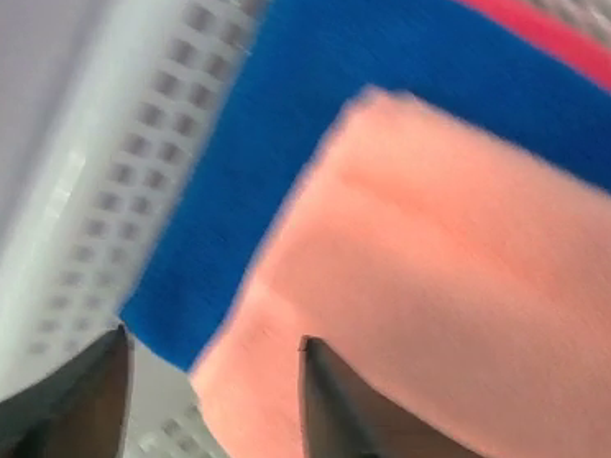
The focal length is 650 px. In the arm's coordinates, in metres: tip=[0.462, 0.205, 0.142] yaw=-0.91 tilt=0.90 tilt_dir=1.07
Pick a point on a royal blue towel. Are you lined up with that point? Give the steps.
Royal blue towel: pixel (344, 30)
Going straight down, the gripper lands at: (280, 325)
Offset right in the picture ≈ 0.015 m
Offset up in the picture ≈ 0.082 m
Picture right, in the arm's axes = (cos(yaw), sin(yaw)) = (cos(-0.91), sin(-0.91)) = (0.614, -0.790)
Picture up, in the arm's axes = (-sin(yaw), cos(yaw)) = (0.790, 0.614)
Move = offset right × picture right + offset up × picture up = 0.015 × (0.614, -0.790) + 0.082 × (0.790, 0.614) = (0.074, 0.038) m
Goal = tip + move = (0.462, 0.205) + (0.074, 0.038) = (0.536, 0.243) m
Distance to move = √(0.074² + 0.038²) = 0.083 m
Lined up (within 0.02 m)? 0.083 ≥ 0.02, so no
